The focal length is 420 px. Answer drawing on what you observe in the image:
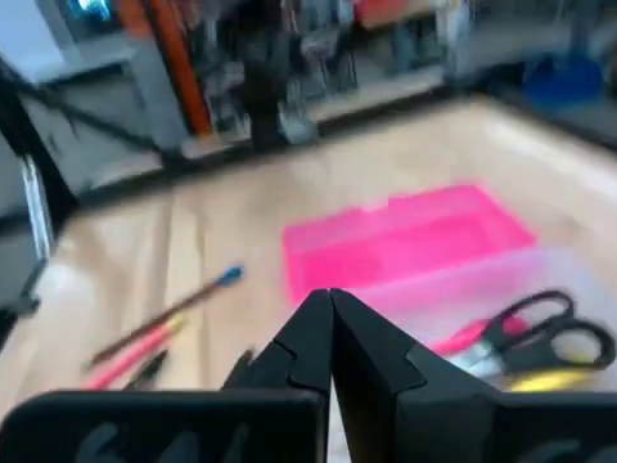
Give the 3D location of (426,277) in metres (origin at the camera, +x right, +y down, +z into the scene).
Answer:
(0.097, 0.038, 0.349)

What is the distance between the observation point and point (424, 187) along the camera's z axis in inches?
19.05

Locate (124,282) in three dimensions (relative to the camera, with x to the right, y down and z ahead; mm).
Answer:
(-207, 57, 455)

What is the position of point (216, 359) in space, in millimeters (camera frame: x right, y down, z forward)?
(-76, 105, 338)

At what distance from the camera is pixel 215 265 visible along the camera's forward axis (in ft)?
1.46

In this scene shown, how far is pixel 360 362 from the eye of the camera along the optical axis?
74 millimetres

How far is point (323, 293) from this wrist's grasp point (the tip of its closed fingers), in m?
0.009

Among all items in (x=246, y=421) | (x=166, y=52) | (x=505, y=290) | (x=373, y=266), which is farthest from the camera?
(x=166, y=52)

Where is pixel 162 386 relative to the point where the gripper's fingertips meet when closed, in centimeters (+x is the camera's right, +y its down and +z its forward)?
(-12.2, 10.6, 21.7)

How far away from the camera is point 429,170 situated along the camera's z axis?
1.682ft

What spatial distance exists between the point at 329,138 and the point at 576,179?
339 millimetres

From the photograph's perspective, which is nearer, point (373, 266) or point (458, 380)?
point (458, 380)

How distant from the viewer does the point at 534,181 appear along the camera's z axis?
45.1 cm

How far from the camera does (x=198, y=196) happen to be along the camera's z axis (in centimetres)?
58.9

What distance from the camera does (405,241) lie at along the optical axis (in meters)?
0.41

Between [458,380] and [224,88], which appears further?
[224,88]

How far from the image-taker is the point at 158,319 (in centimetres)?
39.2

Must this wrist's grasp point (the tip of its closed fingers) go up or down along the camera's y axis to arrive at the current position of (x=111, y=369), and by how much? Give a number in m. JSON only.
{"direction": "down", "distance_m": 0.101}

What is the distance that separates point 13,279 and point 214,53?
37.7 centimetres

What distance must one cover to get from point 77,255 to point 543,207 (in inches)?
21.28

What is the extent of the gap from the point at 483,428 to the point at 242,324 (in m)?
0.34

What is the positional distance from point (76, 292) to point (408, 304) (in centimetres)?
36.3

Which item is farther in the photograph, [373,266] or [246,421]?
[373,266]

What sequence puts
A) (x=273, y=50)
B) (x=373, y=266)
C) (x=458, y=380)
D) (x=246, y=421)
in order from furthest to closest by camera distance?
(x=273, y=50), (x=373, y=266), (x=458, y=380), (x=246, y=421)

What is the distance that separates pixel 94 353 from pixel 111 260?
5.99 inches

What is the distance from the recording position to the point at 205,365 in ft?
1.10

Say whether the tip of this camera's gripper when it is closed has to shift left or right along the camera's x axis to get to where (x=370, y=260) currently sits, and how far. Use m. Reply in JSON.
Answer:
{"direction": "right", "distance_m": 0.053}
